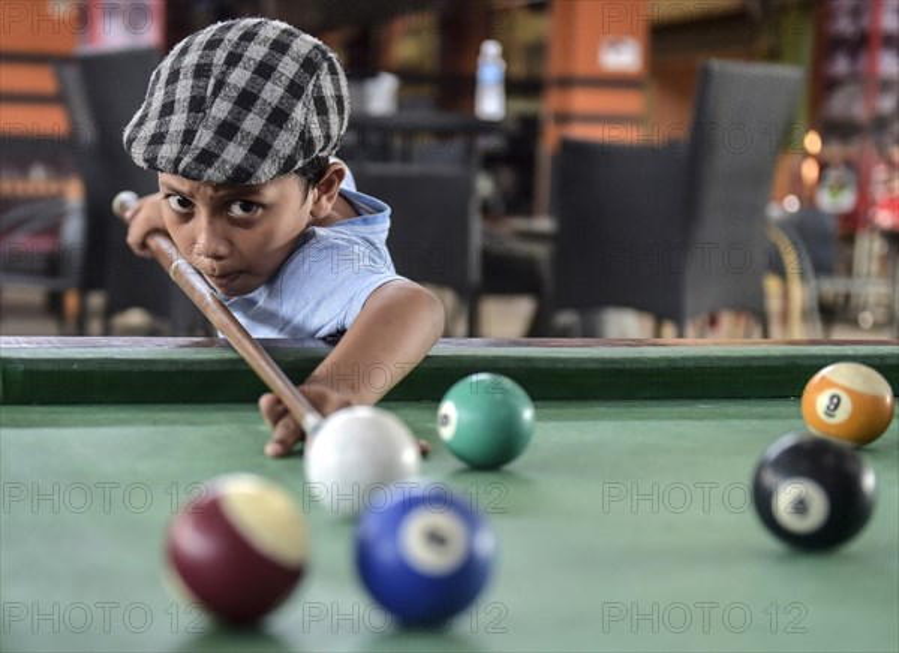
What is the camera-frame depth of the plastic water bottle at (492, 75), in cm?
1035.9
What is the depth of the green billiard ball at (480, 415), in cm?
125.6
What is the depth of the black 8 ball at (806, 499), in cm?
109.5
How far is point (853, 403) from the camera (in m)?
1.332
